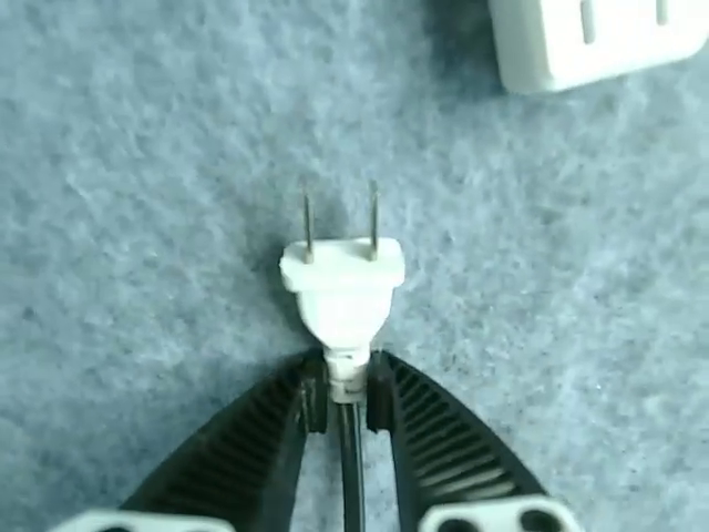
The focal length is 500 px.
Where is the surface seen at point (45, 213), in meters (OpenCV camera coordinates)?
(-0.063, -0.011, 0.099)

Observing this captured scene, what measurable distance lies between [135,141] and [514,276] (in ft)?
0.269

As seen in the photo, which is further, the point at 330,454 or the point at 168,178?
the point at 330,454

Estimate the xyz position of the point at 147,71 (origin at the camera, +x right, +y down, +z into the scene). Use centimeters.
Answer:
(-4.0, -3.5, 9.1)

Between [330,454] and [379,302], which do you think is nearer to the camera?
[379,302]

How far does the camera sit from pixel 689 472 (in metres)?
0.132

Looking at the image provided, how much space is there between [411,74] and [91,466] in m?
0.116

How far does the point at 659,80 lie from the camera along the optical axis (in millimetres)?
97

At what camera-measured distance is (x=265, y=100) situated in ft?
0.309

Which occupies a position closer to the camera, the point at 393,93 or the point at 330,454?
the point at 393,93

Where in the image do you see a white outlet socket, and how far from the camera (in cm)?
[587, 38], 7.5 cm

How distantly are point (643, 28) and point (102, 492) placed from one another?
149 mm

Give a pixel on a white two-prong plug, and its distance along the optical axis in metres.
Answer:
(340, 283), 0.095 metres

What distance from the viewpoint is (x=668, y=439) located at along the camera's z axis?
127 millimetres

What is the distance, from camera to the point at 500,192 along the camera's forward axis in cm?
10.3

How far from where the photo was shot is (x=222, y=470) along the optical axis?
8.4 centimetres

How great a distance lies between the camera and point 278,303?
0.358ft

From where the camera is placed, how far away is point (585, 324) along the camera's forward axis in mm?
115

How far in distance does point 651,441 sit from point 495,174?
83mm
